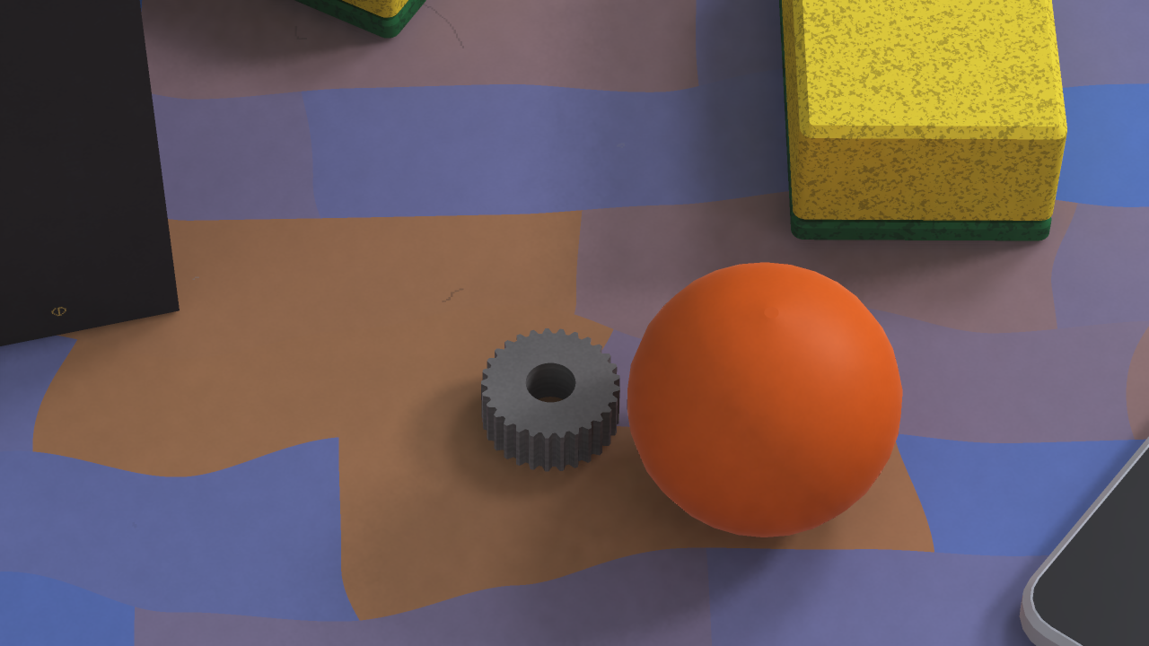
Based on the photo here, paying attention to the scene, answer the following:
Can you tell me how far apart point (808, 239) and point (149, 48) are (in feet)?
0.536

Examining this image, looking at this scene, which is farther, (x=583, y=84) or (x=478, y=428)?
(x=583, y=84)

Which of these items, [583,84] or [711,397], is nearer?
[711,397]

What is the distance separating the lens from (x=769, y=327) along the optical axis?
2.263 ft

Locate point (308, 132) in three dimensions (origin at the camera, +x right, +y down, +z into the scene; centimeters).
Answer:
(-6.1, -4.4, 79.8)

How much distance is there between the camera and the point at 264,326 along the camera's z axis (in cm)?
76.2

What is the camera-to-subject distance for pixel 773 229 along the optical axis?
78.0 centimetres

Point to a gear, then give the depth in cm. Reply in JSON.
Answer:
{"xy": [548, 422], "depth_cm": 73.1}

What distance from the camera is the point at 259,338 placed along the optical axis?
759 millimetres

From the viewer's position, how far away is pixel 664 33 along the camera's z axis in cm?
81.8

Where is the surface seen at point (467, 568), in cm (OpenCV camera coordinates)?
(-2.2, 5.1, 72.1)

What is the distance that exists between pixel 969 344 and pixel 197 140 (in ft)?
0.602

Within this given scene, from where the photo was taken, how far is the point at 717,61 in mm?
813

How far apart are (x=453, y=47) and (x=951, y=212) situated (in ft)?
0.419

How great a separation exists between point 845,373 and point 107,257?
0.165m

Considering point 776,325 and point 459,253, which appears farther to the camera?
point 459,253

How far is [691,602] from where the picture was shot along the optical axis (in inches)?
28.21

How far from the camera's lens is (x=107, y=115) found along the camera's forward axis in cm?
71.0
